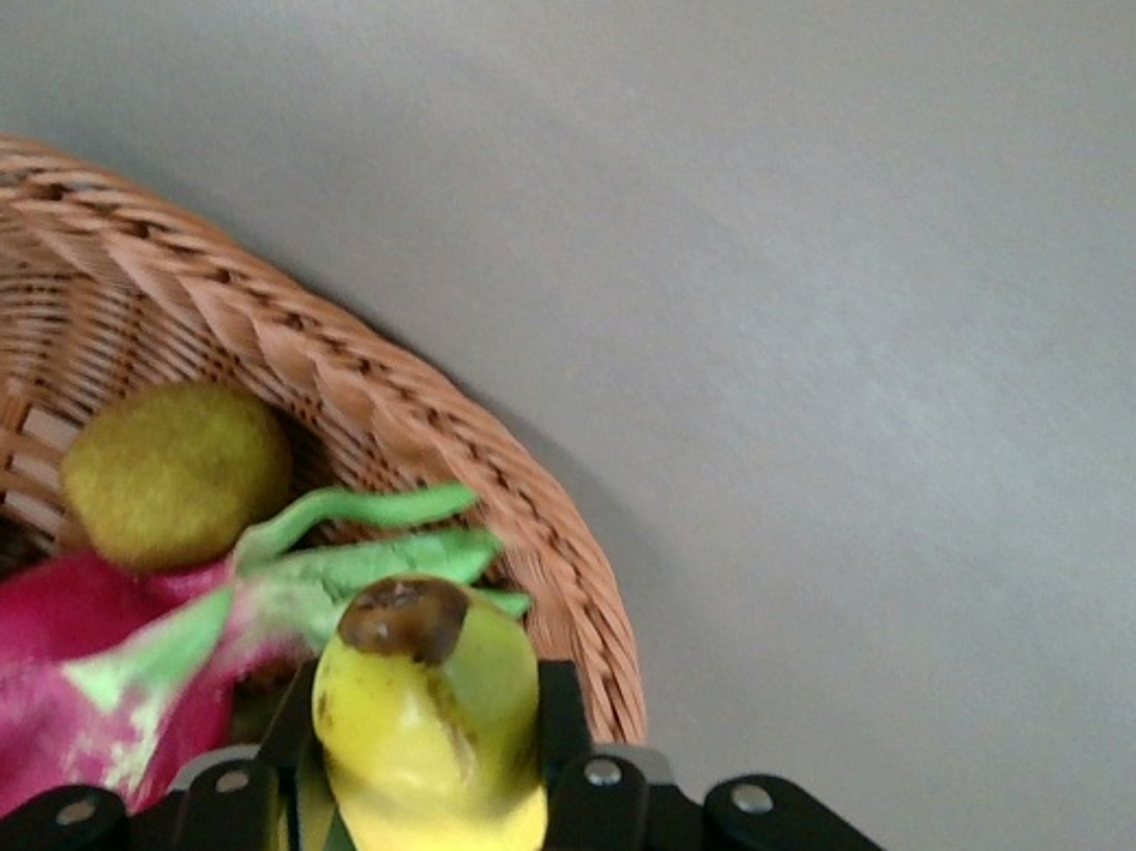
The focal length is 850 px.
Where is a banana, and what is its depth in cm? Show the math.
Pixel: (428, 675)
Opposite edges: (325, 754), (534, 739)
Size in pixels = √((534 − 325)² + (754 − 739)²) = 210 px
Real size ≈ 3.3 cm
Depth = focal length × real size / size in pixels = 850 × 3.3 / 210 = 13.4 cm
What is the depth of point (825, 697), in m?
0.312
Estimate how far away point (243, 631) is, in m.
0.256
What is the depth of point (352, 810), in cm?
13.6
